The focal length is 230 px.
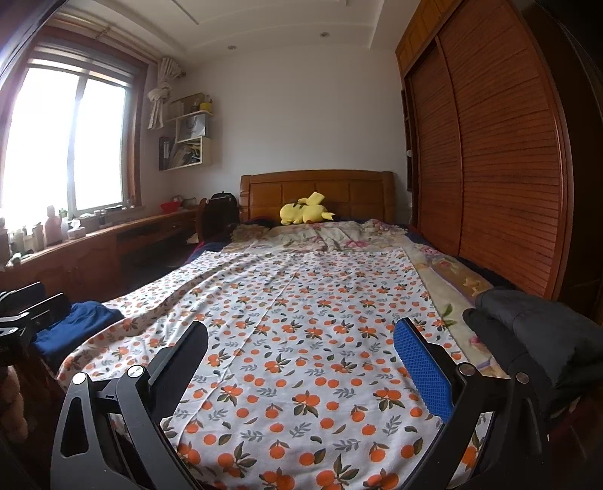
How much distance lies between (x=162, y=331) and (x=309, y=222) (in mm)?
1544

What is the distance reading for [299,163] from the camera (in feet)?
7.023

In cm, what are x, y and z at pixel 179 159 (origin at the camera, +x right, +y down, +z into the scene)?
(-128.1, -101.7, 203.0)

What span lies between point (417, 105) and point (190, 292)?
199.3 cm

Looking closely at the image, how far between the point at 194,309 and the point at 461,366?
75.2cm

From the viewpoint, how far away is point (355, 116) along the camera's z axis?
1.946 metres

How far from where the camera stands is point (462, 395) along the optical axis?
5.1cm

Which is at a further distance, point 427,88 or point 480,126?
point 427,88

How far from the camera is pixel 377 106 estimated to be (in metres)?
1.883

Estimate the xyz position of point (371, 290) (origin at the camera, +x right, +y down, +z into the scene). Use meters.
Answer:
(0.250, 0.122, 0.803)

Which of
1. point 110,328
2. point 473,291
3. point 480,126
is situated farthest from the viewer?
point 480,126

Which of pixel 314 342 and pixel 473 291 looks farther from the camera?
pixel 473 291

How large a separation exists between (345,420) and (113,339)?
0.621 metres

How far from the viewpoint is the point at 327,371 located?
0.408 meters

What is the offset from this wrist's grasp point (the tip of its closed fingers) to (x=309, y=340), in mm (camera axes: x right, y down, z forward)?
(18, 168, 412)

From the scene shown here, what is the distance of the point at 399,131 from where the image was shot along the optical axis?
1932mm

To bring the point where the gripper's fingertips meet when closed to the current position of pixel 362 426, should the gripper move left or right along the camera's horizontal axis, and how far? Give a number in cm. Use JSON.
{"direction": "right", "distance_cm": 9.0}

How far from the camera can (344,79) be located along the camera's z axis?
1.835 m

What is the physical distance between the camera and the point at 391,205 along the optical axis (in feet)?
6.695

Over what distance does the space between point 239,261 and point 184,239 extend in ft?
3.352

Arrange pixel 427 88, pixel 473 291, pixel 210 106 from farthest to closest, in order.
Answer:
pixel 210 106 > pixel 427 88 > pixel 473 291

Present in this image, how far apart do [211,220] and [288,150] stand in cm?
107.8

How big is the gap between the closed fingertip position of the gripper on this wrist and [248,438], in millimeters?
279

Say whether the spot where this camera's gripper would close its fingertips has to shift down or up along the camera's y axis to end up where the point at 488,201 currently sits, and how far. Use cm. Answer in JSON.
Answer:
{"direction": "up", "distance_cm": 27.7}

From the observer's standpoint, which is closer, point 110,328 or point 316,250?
point 110,328

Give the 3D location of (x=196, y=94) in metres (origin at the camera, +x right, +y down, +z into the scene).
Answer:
(-1.155, -1.788, 1.892)

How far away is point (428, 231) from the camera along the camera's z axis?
1522 mm
